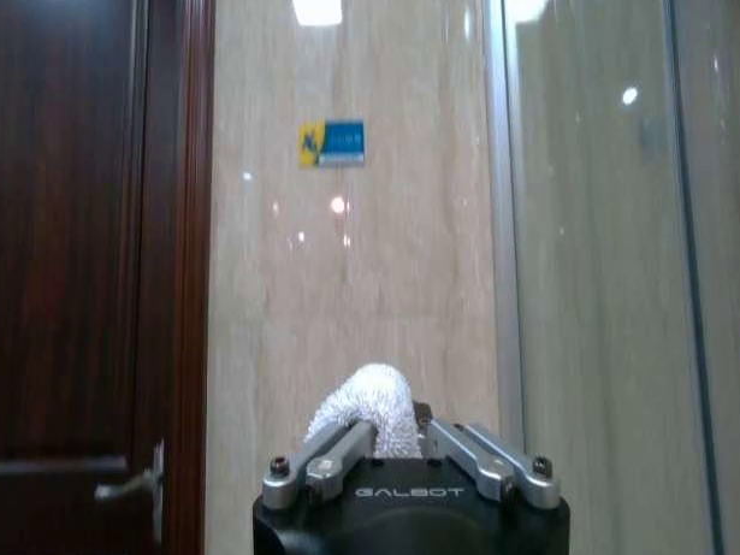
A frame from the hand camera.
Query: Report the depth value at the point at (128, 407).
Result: Estimated at 78 centimetres.
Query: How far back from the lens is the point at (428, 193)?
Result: 71 centimetres or so.
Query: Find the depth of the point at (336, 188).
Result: Its depth is about 72 centimetres.
